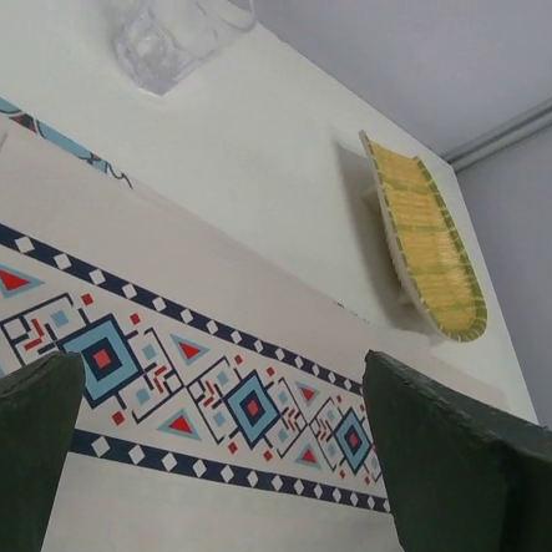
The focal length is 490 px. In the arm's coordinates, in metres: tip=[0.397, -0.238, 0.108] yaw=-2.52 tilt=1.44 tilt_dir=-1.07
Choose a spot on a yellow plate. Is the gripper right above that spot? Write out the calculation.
Yellow plate: pixel (426, 248)
Spot straight below the gripper: (78, 422)
Offset right in the picture ~ 0.347 m
Offset up in the picture ~ 0.249 m
Picture right, in the arm's axes = (cos(yaw), sin(yaw)) = (cos(-2.52), sin(-2.52)) = (-0.813, -0.582)
Picture up, in the arm's axes = (-sin(yaw), cos(yaw)) = (0.582, -0.813)
Move = offset right * picture right + offset up * picture up = 0.347 * (-0.813, -0.582) + 0.249 * (0.582, -0.813) = (-0.137, -0.404) m
Target = tip + move = (0.397, -0.238) + (-0.137, -0.404) = (0.260, -0.642) m
Distance to move = sqrt((-0.137)**2 + (-0.404)**2) = 0.427 m
Lined up (within 0.02 m)? 0.427 >= 0.02, so no
